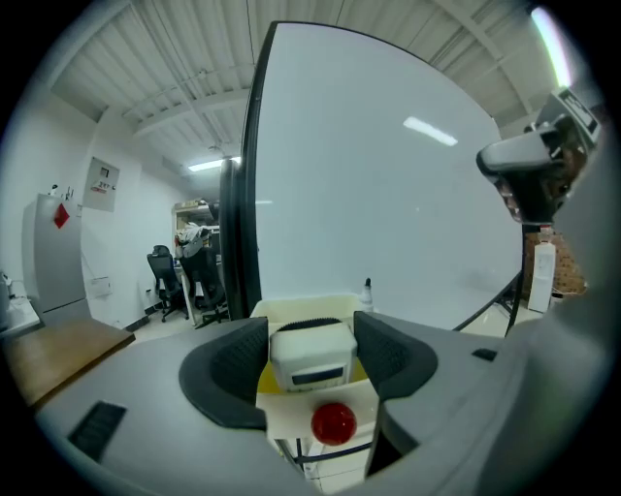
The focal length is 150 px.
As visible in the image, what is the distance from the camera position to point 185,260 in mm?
1121

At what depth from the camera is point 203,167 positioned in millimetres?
2002

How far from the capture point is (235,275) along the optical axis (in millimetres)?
153

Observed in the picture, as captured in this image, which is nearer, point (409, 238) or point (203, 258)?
point (409, 238)

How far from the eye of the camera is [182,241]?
3.530 ft

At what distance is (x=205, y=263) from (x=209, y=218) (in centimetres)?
166.8

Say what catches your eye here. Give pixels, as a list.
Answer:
- white eraser [310,352]
- red round knob [335,423]

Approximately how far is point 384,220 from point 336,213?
7.1 cm

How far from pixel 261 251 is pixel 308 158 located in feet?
0.422

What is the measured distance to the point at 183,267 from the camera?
3.765ft

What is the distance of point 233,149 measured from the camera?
1994 mm

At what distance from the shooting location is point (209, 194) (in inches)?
94.99

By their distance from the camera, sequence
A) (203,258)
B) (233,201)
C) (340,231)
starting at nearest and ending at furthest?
1. (233,201)
2. (340,231)
3. (203,258)

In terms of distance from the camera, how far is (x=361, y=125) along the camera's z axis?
172mm

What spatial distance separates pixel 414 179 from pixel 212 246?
5.454 feet

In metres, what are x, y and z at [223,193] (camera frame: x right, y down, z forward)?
(-0.093, -0.058, 0.141)

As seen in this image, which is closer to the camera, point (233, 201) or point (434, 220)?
point (233, 201)

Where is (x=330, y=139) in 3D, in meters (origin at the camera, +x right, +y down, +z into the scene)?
(0.028, -0.142, 0.169)
